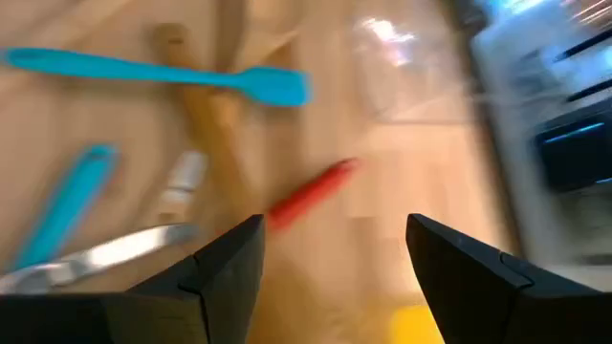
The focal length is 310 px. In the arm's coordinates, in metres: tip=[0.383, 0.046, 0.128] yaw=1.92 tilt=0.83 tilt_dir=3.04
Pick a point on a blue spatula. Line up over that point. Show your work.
Blue spatula: at (277, 86)
Spot straight below the gripper: (240, 260)
Error right in the picture ≈ 0.012 m
Error up in the picture ≈ 0.142 m
Picture right, in the arm's axes = (cos(yaw), sin(yaw)) = (cos(1.92), sin(1.92)) = (-0.342, 0.940)
Picture up, in the arm's axes = (-sin(yaw), cos(yaw)) = (-0.940, -0.342)
Move = error right · picture right + error up · picture up = 0.012 · (-0.342, 0.940) + 0.142 · (-0.940, -0.342) = (-0.138, -0.037) m
New position = tip + move = (0.383, 0.046) + (-0.138, -0.037) = (0.245, 0.009) m
Length of the move = √((-0.138)² + (-0.037)²) = 0.143 m
Lined up before moving (within 0.02 m)? 0.143 ≥ 0.02, so no
